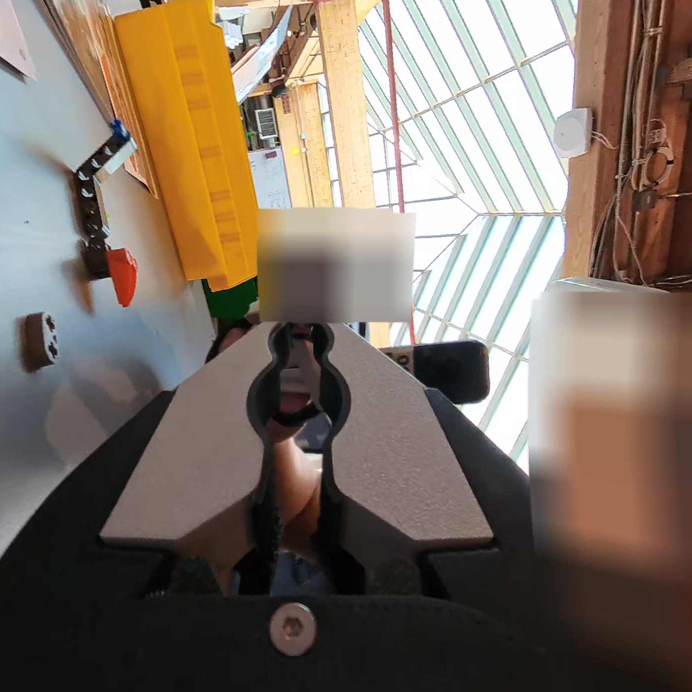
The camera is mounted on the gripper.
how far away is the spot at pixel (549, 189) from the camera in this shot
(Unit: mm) roughly 5135mm
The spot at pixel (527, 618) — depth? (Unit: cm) roughly 5.7cm
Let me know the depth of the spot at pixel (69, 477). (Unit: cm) roughly 6.9cm
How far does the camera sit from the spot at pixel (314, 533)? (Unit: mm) roughly 413mm
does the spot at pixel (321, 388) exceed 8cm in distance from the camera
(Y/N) Y
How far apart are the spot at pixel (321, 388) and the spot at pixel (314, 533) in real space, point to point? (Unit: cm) roughly 35.4cm
